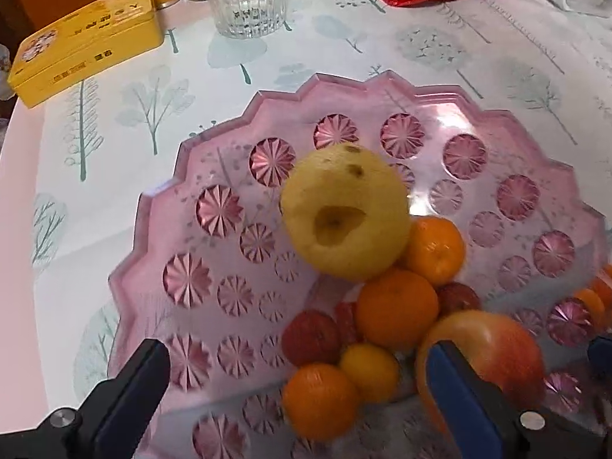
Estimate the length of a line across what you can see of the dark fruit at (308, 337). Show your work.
Actual size ≈ 3.1 cm
Edges: (281, 340), (339, 334)
Size in pixels = √((339 − 281)² + (340 − 334)²) = 58 px
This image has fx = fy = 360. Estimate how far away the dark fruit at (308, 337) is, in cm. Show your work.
Depth = focal length × actual size ÷ size in pixels = 360 × 3.1 ÷ 58 = 19.2 cm
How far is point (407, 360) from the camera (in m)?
0.201
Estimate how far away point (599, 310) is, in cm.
15.1
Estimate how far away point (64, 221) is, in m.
0.254
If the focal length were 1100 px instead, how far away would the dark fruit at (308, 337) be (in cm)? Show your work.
Depth = focal length × actual size ÷ size in pixels = 1100 × 3.1 ÷ 58 = 58.8 cm
